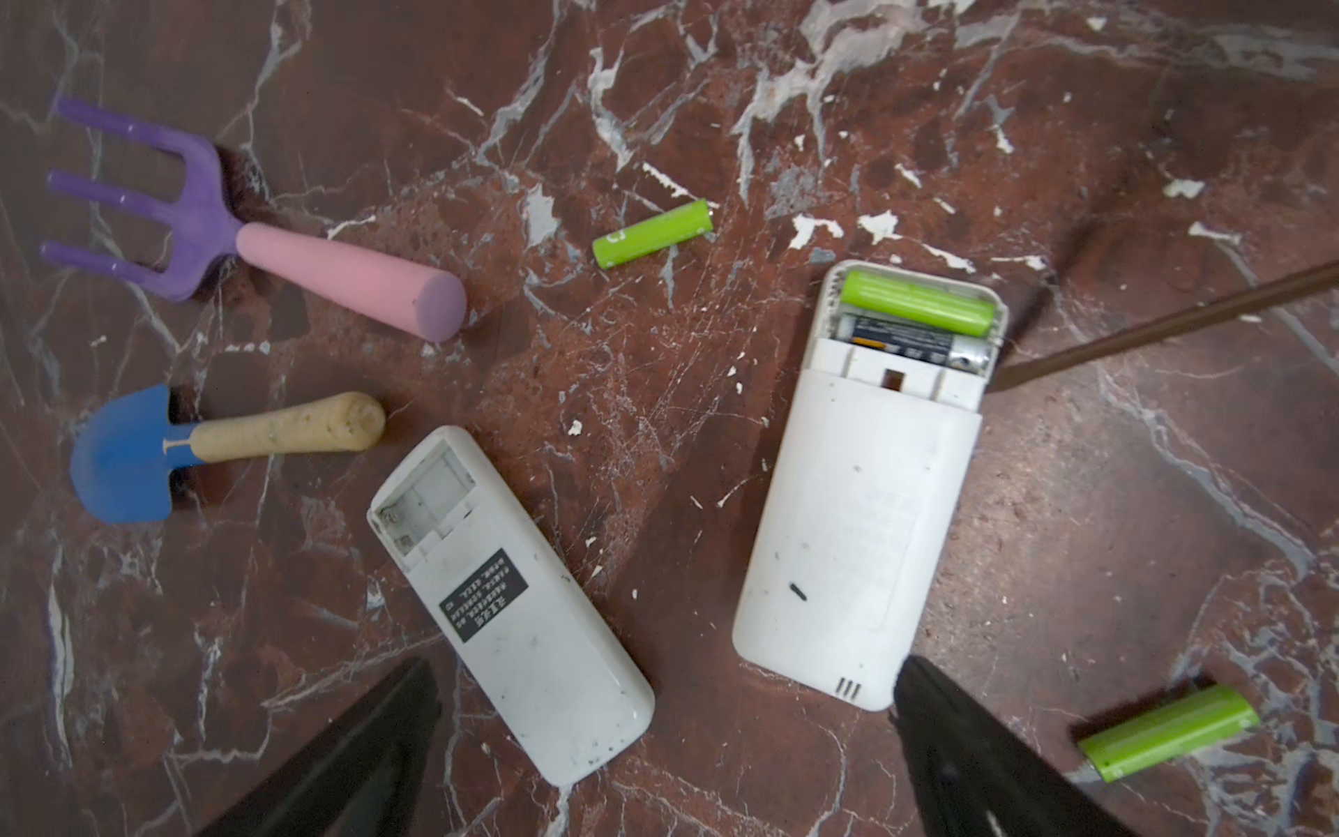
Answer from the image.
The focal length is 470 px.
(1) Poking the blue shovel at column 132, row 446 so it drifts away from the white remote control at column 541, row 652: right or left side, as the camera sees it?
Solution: right
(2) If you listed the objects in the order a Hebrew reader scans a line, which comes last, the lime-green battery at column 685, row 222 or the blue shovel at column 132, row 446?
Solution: the blue shovel
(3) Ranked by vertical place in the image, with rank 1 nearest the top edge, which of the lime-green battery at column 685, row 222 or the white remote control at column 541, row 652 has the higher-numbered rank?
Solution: the white remote control
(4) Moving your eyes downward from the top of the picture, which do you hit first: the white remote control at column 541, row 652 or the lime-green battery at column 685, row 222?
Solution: the lime-green battery
